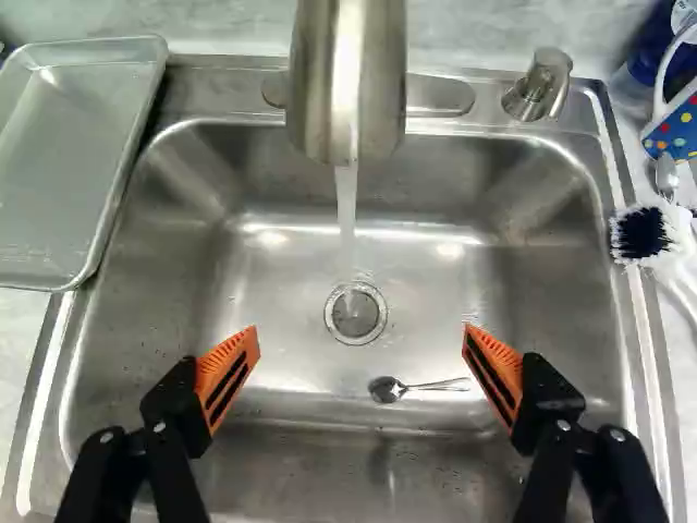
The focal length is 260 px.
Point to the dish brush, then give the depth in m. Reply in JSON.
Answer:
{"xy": [644, 234], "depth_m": 0.221}

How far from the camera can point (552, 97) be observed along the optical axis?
9.04 inches

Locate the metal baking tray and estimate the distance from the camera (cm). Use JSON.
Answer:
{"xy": [65, 165], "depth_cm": 27.7}

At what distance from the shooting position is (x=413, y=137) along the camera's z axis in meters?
0.296

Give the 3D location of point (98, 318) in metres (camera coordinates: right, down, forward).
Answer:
(-0.262, 0.046, 0.255)

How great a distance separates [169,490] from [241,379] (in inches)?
3.04

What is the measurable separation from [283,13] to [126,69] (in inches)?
8.05

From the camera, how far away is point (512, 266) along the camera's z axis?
14.87 inches

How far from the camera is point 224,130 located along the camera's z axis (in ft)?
1.002

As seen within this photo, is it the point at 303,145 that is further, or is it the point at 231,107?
the point at 231,107

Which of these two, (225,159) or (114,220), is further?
(225,159)

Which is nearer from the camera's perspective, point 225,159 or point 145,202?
point 145,202

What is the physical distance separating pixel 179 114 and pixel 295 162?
0.458 ft

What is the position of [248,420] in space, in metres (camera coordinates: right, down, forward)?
(-0.172, 0.231, 0.404)

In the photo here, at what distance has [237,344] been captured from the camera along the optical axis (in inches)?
5.98

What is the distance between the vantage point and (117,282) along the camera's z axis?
0.269 meters

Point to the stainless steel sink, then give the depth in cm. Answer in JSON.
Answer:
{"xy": [142, 295], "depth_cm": 29.9}

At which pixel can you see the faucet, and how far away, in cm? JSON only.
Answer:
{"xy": [316, 94], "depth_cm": 9.5}

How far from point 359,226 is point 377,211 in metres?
0.040

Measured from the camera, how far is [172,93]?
0.300m

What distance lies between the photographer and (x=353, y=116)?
9.5 cm
